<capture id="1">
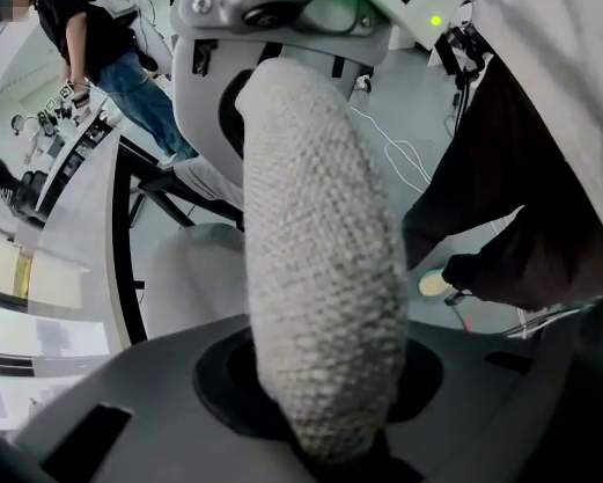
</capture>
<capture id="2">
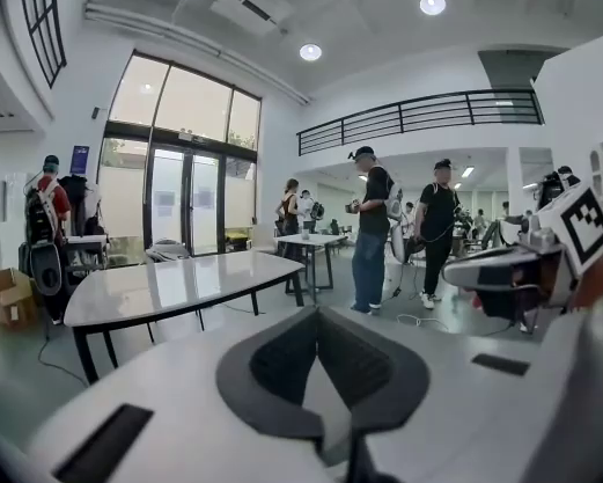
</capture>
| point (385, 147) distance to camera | 3.328m |
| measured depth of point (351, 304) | 2.067m |
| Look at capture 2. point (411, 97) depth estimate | 2.829m |
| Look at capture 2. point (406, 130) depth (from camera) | 3.061m |
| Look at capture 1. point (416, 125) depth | 0.976m |
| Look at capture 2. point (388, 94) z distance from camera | 3.155m |
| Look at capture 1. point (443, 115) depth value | 0.949m |
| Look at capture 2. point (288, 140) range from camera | 4.879m |
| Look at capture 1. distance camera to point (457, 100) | 0.922m |
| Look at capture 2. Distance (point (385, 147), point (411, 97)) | 1.488m |
